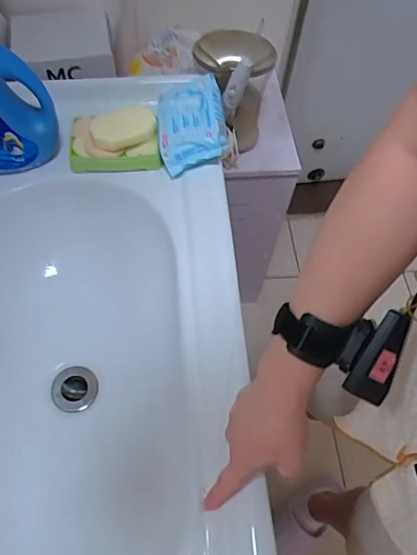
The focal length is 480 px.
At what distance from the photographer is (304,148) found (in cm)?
135.2

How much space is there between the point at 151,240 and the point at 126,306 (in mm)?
101

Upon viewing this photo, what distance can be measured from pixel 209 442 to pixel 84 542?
0.18 m

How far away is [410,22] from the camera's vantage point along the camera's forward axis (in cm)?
115.2

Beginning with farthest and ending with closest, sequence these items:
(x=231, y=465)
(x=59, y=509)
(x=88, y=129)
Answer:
(x=88, y=129)
(x=59, y=509)
(x=231, y=465)

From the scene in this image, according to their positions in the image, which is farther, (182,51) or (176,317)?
(182,51)

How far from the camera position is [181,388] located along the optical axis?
2.129 ft

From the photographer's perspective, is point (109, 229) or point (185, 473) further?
point (109, 229)

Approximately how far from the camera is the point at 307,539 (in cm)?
101.4

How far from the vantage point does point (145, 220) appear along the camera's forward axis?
671 millimetres

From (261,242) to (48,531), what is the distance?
28.65 inches

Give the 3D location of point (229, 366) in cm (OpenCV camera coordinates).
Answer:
(2.8, 12.0, 65.4)

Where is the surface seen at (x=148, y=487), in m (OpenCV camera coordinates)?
(-0.072, 0.251, 0.576)

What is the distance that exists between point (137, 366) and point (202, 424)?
0.12 m

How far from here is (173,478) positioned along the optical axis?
585 mm

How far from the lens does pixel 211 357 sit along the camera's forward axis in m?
0.66

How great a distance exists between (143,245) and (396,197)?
0.42 metres

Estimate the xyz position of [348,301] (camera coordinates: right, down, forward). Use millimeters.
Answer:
(99, 17, 346)

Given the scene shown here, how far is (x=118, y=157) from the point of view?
639mm

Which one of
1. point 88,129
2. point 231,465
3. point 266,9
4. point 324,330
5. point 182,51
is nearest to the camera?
point 324,330

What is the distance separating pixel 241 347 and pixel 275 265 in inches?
30.11

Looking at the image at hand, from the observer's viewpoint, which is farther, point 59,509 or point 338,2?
point 338,2

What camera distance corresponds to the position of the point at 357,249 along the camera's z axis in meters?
0.33
